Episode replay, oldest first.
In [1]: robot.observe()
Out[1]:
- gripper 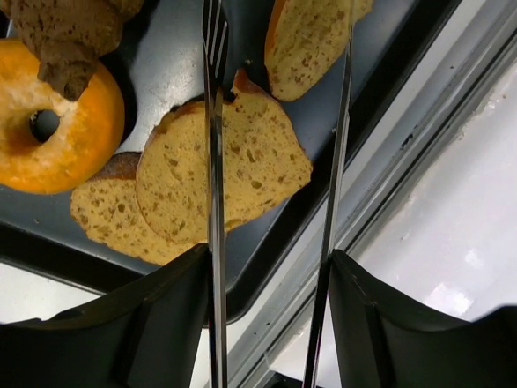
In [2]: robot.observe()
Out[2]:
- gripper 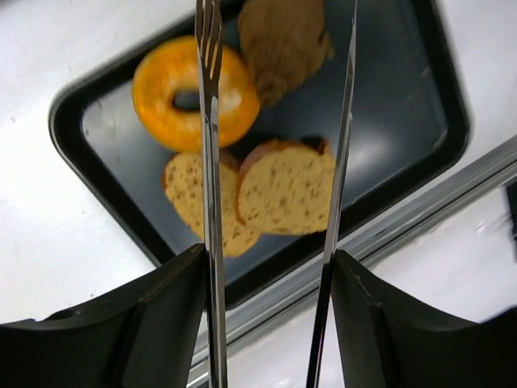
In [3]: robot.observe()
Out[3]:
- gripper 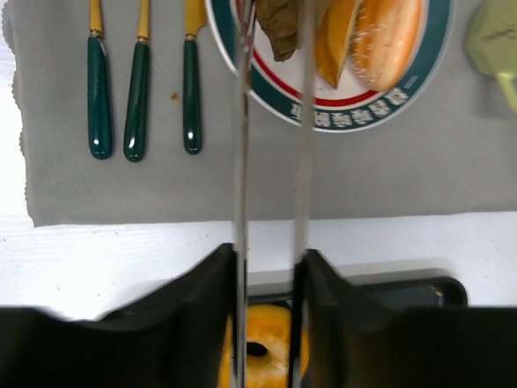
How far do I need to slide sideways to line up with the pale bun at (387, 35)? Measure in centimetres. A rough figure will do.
8 to the right
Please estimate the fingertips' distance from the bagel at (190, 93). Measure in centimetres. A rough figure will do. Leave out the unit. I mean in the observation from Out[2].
19
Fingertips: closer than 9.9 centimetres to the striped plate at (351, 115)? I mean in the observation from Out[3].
no
